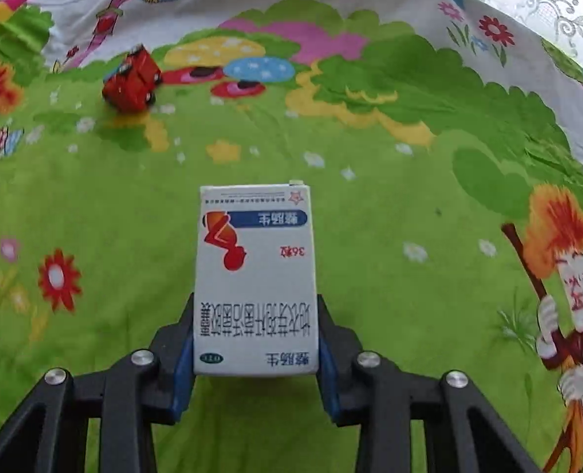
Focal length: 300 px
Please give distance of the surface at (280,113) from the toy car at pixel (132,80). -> Taking depth into account, the surface at (280,113) and the toy car at pixel (132,80) are 4.2 inches apart.
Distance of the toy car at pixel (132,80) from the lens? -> From where the picture was taken, the toy car at pixel (132,80) is about 6.6 inches away.
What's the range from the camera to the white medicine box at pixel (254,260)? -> The white medicine box at pixel (254,260) is at a depth of 3.6 inches.
